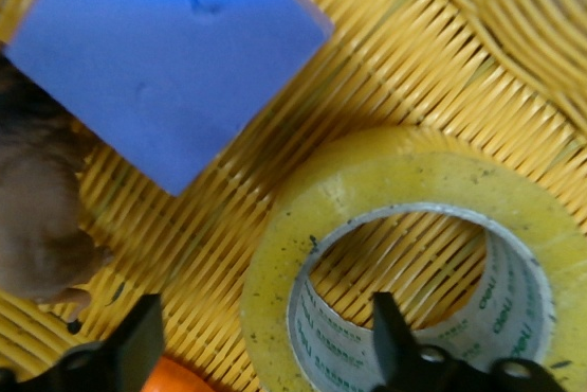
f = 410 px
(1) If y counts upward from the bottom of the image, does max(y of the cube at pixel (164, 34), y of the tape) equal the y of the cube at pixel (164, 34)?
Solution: yes
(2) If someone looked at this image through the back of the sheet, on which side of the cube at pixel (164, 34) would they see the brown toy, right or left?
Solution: right
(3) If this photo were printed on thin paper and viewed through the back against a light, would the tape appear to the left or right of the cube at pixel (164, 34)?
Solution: left
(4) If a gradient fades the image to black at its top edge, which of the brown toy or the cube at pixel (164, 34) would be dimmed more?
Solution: the cube
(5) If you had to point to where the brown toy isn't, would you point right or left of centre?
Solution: right
